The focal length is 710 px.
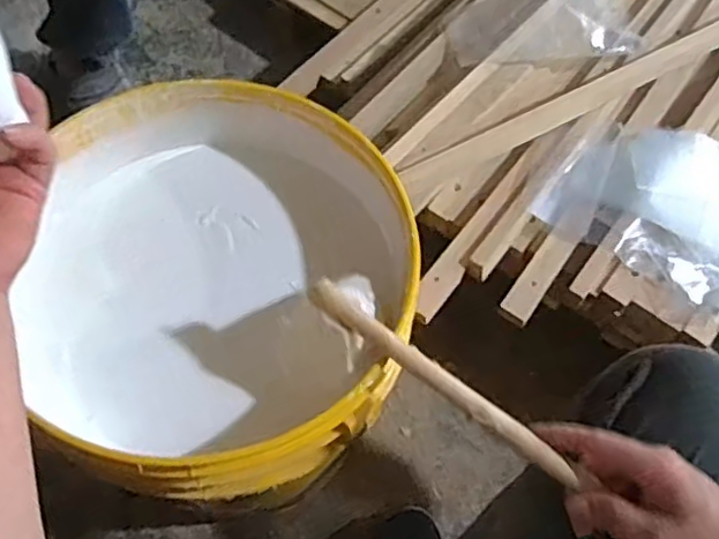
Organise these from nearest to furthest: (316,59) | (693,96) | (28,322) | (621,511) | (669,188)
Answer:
1. (621,511)
2. (28,322)
3. (669,188)
4. (693,96)
5. (316,59)

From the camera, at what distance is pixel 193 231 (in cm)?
61.9

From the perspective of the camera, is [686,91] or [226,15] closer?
[686,91]

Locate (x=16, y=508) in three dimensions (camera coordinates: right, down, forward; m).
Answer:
(-0.159, 0.111, 0.333)

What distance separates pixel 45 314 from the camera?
0.56 m

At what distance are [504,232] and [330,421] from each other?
1.013ft

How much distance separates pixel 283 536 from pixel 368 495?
10.2 centimetres

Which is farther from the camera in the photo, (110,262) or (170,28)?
(170,28)

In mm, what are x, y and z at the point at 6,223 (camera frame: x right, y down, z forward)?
(-184, -24, 377)

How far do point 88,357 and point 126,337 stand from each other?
0.104 feet

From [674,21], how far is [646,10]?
3.6cm

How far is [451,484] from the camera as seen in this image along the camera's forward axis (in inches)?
31.92

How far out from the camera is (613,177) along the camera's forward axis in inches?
29.27

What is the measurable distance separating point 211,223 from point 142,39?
632mm

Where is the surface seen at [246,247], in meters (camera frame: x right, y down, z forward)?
(-0.097, -0.019, 0.614)

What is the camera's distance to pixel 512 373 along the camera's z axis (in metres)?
0.85

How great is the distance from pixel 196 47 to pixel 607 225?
0.72 m

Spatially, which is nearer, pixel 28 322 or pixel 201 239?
pixel 28 322

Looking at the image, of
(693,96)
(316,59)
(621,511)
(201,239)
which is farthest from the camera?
(316,59)

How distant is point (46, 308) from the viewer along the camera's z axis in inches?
22.15

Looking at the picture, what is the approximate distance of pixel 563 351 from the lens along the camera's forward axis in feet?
2.70

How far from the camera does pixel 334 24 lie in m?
1.02

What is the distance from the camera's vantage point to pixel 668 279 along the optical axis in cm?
70.5
